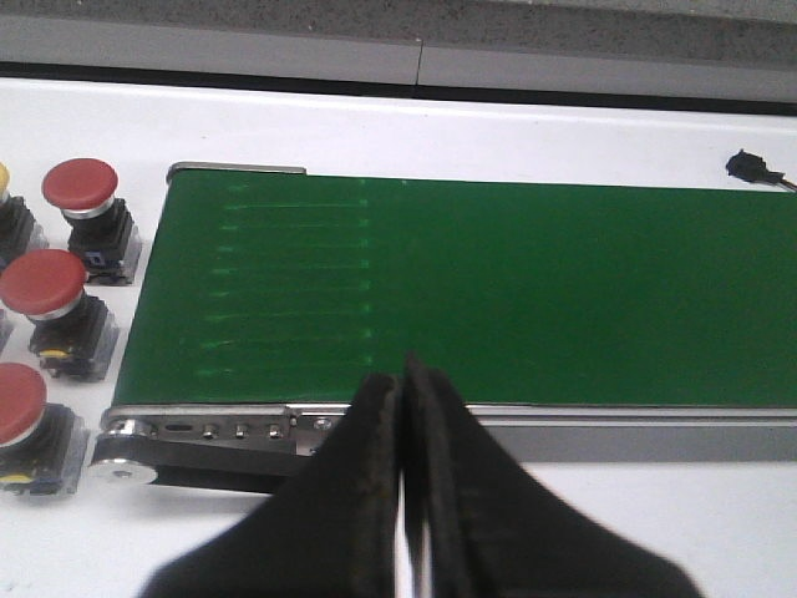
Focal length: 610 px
Lining my fingers up with the red button at <79, 183> takes a sideways move of 6.8 in to the left.
To be level with the red button at <79, 183>, the gripper must still advance 9.6 in.
